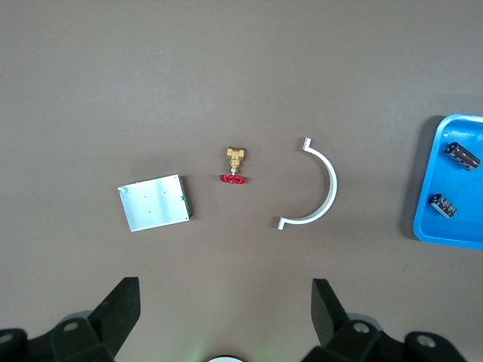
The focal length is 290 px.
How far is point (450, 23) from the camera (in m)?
0.557
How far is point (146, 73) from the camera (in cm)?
59.2
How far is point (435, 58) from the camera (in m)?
0.569
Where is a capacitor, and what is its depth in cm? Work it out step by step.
Location: (438, 201)
Endpoints: (433, 196), (452, 216)
Size in the image = √((452 − 433)² + (216 − 196)²) = 28 px
Physical size ≈ 5.7 cm
Distance = focal length × physical size / size in the image = 290 × 5.7 / 28 = 59.0 cm
